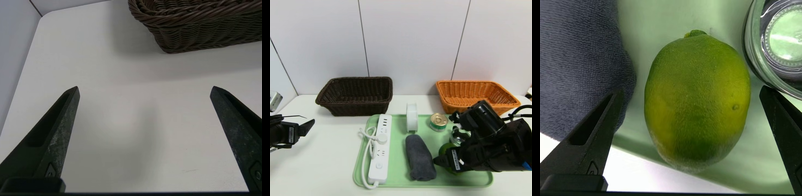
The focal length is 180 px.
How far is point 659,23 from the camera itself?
0.490ft

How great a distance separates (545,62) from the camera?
11.6 centimetres

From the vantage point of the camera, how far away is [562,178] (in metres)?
0.06

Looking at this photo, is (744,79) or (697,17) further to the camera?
(697,17)

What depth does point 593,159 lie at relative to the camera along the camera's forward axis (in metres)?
0.08

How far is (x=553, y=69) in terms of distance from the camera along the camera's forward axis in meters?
0.11

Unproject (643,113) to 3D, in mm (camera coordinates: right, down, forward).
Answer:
(-25, 14, 163)

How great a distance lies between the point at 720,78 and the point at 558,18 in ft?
0.33

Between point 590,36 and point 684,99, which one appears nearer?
point 684,99

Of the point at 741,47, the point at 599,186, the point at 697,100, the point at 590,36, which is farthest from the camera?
the point at 741,47

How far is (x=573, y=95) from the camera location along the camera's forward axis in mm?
115

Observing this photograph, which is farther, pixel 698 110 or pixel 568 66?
pixel 568 66

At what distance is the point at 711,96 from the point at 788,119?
44 mm

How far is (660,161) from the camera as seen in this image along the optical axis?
6.12 inches

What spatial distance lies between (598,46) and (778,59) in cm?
12.4

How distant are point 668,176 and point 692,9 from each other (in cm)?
15.0

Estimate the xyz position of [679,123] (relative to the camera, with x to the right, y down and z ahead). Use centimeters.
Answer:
(0.4, 1.3, 8.8)

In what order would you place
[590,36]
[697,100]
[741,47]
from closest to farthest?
[697,100], [590,36], [741,47]

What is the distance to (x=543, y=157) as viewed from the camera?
0.19 metres

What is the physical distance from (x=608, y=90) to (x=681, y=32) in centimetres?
7.5

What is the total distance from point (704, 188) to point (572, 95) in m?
0.14

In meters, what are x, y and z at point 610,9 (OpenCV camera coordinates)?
(-0.038, -0.057, 0.116)

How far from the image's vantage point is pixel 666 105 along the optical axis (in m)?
0.09
